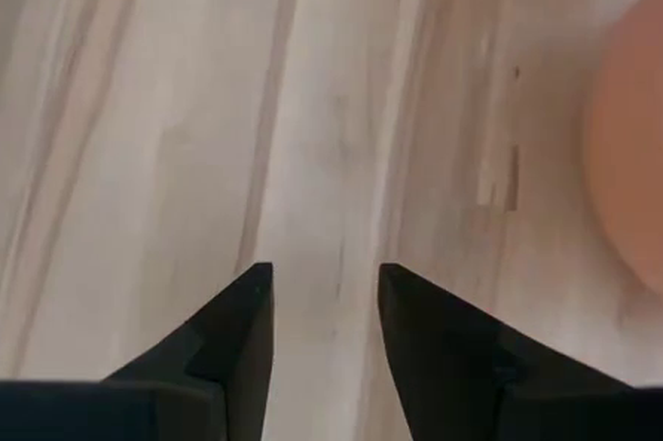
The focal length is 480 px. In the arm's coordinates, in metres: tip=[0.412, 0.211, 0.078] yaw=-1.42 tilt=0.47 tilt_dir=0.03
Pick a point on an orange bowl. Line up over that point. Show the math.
Orange bowl: at (639, 143)
Where the gripper would land: (295, 269)
Gap right in the picture: about 0.101 m
Gap up in the picture: about 0.040 m
Picture right, in the arm's axes = (cos(yaw), sin(yaw)) = (cos(-1.42), sin(-1.42)) = (0.150, -0.989)
Picture up, in the arm's axes = (-sin(yaw), cos(yaw)) = (0.989, 0.150)
Move = gap right * picture right + gap up * picture up = 0.101 * (0.150, -0.989) + 0.040 * (0.989, 0.150) = (0.055, -0.094) m
Goal = tip + move = (0.412, 0.211) + (0.055, -0.094) = (0.467, 0.117) m
Length of the move = sqrt(0.055^2 + (-0.094)^2) = 0.109 m
Lined up before moving (within 0.02 m)? 0.109 >= 0.02, so no
